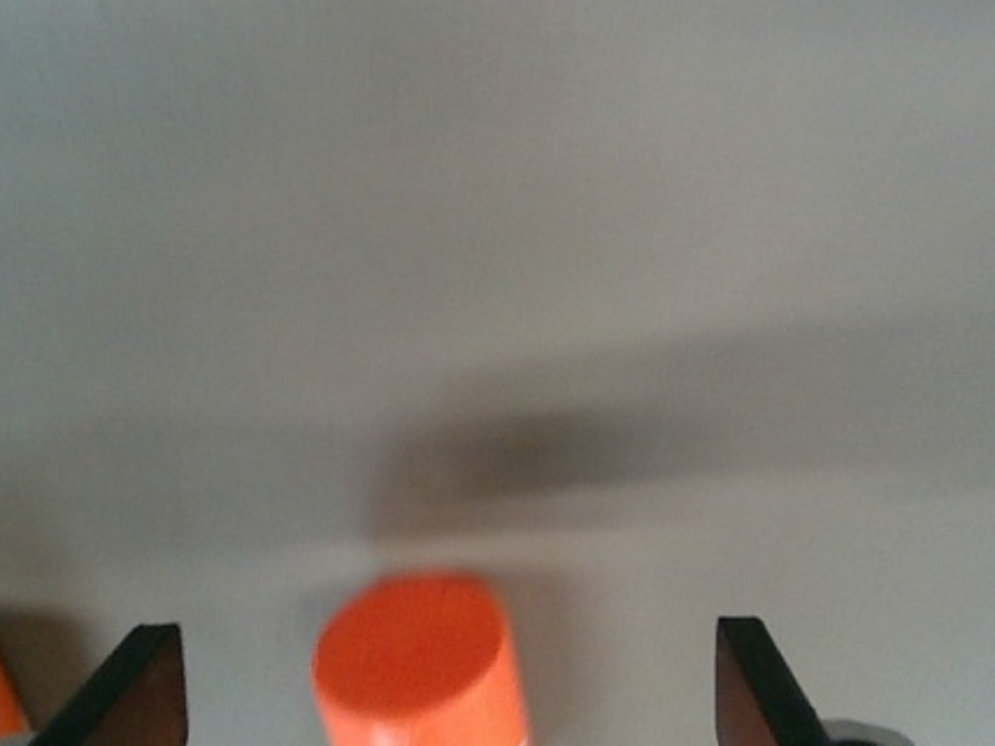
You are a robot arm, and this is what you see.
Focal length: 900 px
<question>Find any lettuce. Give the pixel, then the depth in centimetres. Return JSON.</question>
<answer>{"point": null, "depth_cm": null}</answer>
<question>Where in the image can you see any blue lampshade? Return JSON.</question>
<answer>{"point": null}</answer>
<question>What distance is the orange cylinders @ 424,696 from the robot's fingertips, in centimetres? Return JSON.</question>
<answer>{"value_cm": 4.0}</answer>
